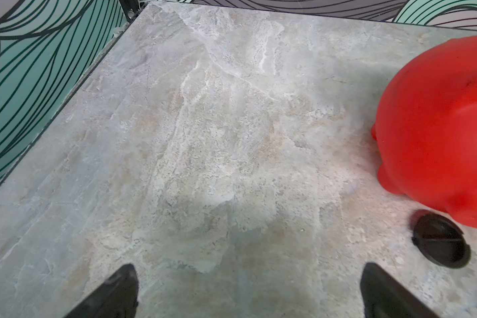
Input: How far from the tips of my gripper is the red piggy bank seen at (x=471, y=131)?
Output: 13 centimetres
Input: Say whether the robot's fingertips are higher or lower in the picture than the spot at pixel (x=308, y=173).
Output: lower
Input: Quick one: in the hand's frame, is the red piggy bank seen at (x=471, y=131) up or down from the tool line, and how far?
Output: up: 4 centimetres
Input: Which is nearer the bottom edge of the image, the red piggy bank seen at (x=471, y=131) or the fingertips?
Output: the fingertips
